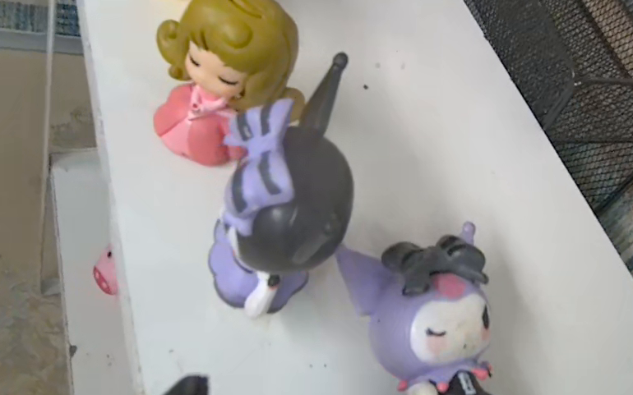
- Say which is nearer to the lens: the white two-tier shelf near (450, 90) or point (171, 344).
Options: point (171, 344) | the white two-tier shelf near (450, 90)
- point (171, 344)
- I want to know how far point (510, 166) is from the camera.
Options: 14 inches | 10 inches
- 10 inches
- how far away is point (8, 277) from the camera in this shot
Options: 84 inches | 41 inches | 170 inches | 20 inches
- 20 inches
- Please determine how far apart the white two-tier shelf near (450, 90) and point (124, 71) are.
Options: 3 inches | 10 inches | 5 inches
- 5 inches
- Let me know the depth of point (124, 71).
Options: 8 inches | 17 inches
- 8 inches
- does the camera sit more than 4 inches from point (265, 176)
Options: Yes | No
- Yes
